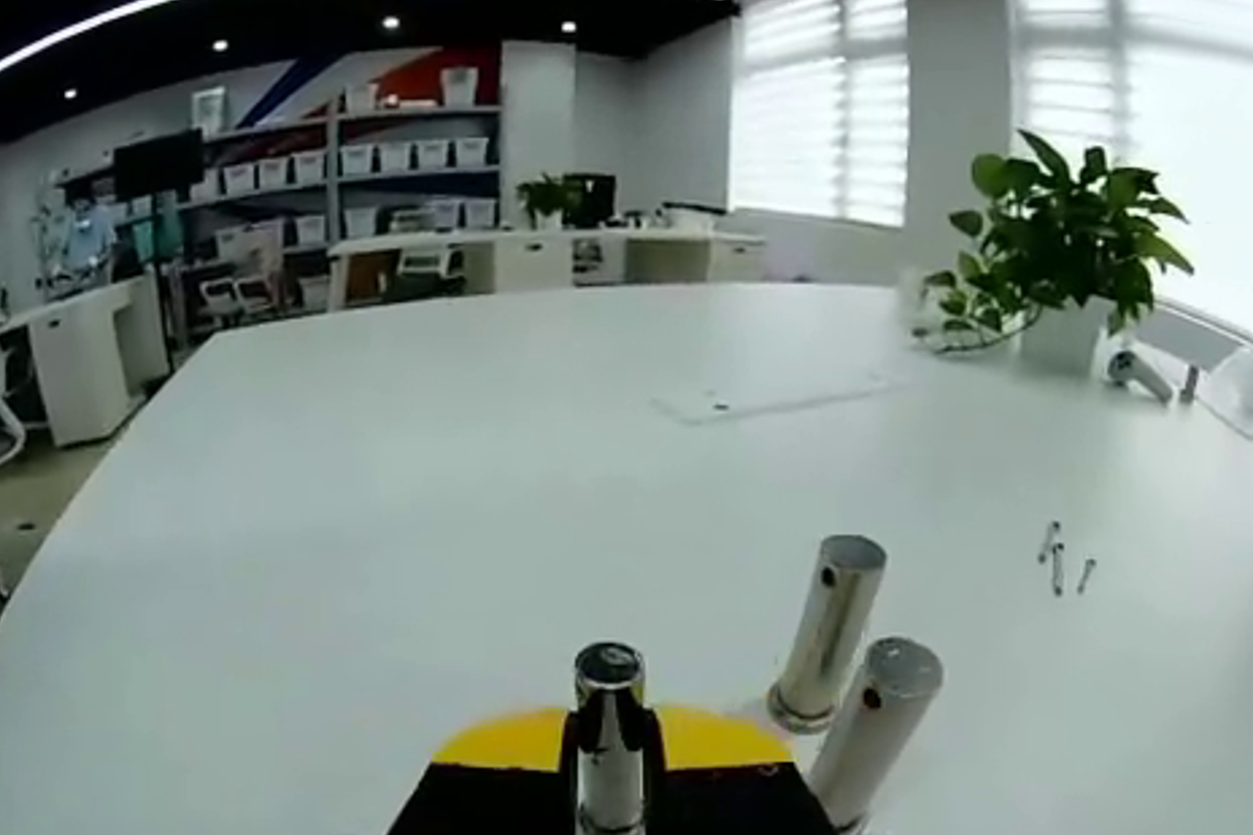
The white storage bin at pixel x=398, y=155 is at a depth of 167.2 inches.
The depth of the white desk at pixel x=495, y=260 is 107.0 inches.
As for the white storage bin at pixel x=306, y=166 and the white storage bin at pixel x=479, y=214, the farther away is the white storage bin at pixel x=479, y=214.
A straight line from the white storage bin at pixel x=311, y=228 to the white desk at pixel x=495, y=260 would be 104.2 inches long.
